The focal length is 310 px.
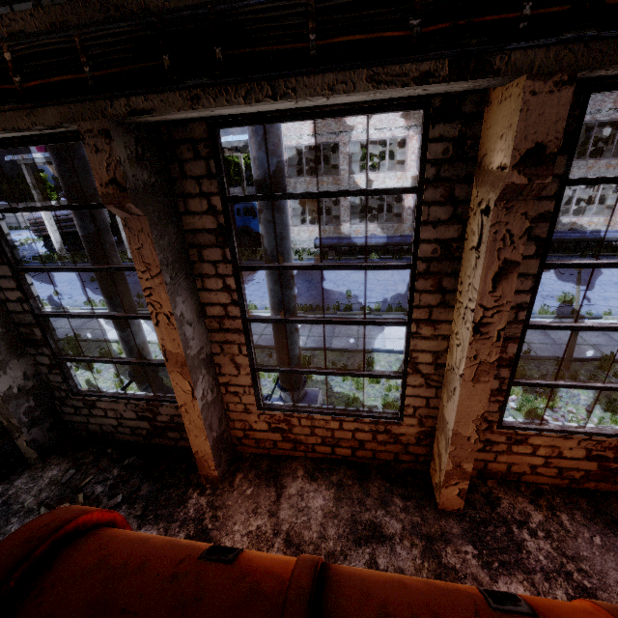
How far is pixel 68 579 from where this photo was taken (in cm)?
320

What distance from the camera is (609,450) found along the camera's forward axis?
5.36 metres

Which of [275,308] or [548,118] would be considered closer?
[548,118]

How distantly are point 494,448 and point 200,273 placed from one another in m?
6.21

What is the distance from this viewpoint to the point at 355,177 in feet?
72.1

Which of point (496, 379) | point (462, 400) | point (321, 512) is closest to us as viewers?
point (462, 400)

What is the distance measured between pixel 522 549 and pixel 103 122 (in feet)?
27.5

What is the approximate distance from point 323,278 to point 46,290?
1783 cm

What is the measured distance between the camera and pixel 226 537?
5.42m

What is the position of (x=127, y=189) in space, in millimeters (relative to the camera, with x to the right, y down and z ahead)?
(-2198, -1448, 3752)

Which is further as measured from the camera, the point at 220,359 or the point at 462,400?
the point at 220,359

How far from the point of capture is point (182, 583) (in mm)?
3133

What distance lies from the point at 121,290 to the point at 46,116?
4.14 metres

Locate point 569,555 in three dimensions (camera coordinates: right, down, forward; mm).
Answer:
(4116, 3902, 4887)

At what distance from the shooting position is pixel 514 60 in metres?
2.68

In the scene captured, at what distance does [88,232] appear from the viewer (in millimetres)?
6387

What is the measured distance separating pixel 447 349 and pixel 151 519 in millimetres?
6277

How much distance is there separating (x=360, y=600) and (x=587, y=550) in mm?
4564

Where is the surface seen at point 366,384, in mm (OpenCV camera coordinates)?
(1787, 2357, 9609)

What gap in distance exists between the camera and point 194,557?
3459mm

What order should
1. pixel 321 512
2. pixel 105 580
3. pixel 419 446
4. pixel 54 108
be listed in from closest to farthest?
pixel 105 580 → pixel 54 108 → pixel 321 512 → pixel 419 446

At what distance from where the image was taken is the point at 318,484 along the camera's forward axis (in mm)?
6082

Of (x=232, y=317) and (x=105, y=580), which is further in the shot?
(x=232, y=317)
